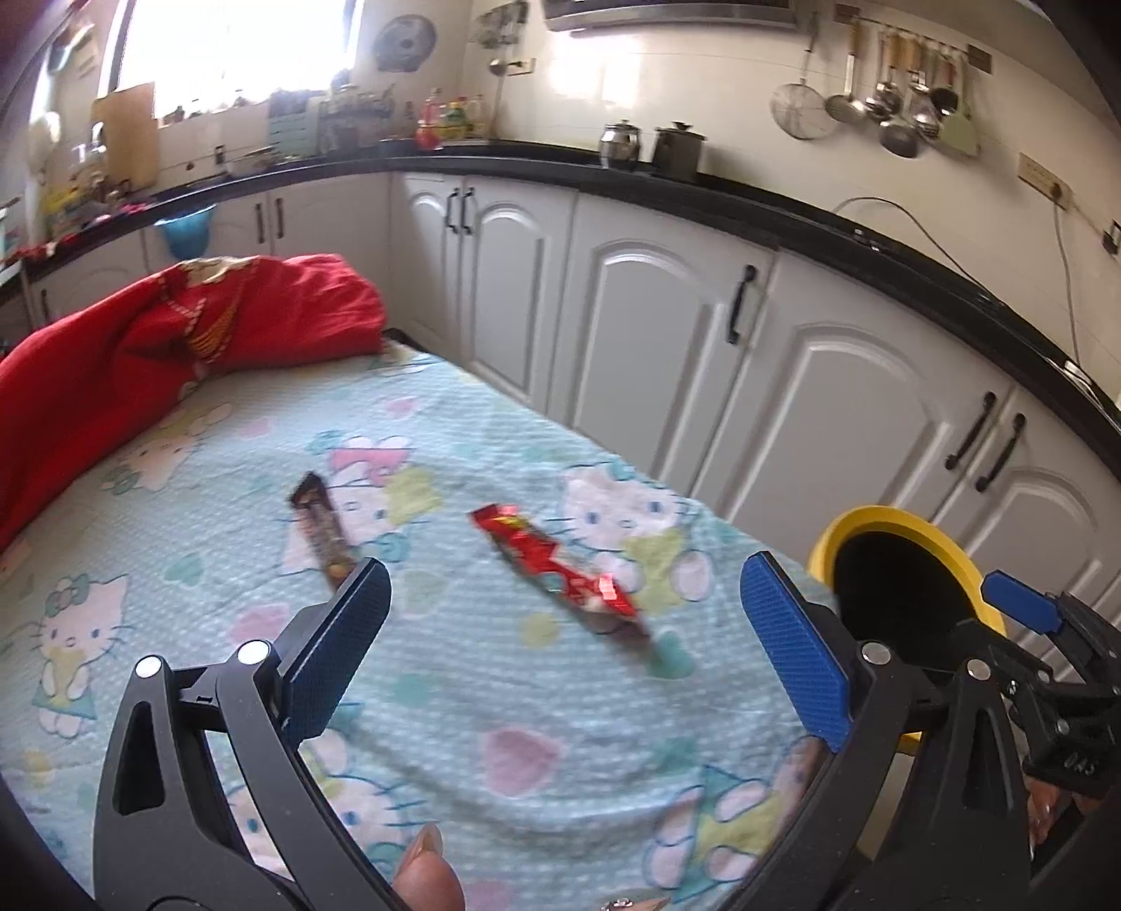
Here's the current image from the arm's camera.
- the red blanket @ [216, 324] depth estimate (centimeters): 28.6
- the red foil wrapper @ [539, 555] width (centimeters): 2.3
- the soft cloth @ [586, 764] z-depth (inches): 5.6
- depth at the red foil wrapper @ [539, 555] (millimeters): 214
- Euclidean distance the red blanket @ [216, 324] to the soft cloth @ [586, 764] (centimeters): 42.6
